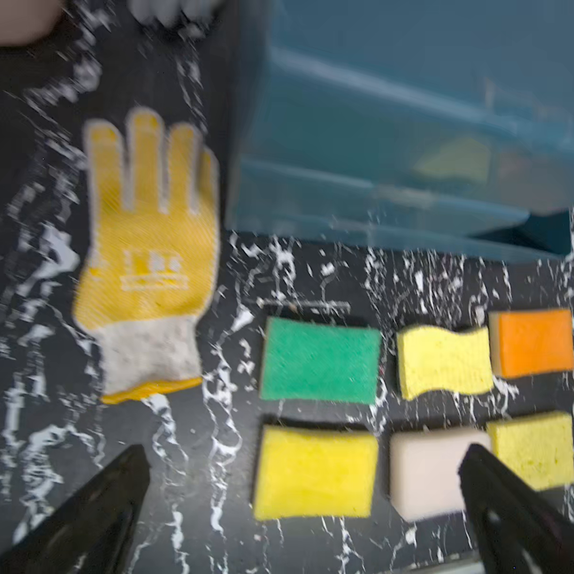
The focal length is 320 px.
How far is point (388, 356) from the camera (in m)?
0.349
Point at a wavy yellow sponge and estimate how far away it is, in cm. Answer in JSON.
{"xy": [443, 359], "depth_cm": 34.4}
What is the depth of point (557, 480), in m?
0.386
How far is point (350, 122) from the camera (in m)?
0.117
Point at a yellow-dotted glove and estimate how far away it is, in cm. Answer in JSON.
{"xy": [147, 281], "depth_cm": 26.9}
